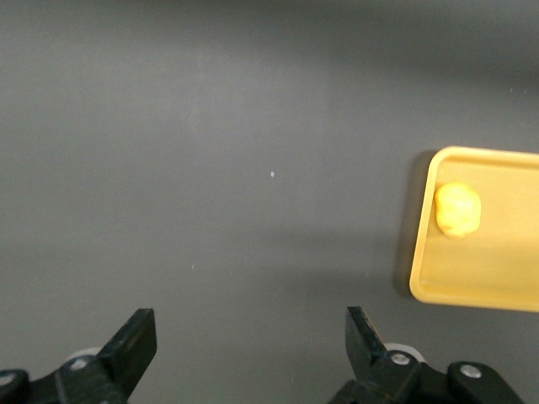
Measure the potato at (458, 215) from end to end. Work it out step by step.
Actual size ~ 9.3 cm
Edges: (456, 181), (460, 238)
Apparent size = sqrt((460 - 456)**2 + (238 - 181)**2) = 57 px
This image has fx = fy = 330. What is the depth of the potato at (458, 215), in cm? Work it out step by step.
Distance = focal length * actual size / apparent size = 330 * 9.3 / 57 = 53.8 cm
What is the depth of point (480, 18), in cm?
51.2
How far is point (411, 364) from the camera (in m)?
0.102
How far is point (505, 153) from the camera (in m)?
0.516
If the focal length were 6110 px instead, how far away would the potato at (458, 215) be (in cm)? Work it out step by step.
Distance = focal length * actual size / apparent size = 6110 * 9.3 / 57 = 996.9 cm
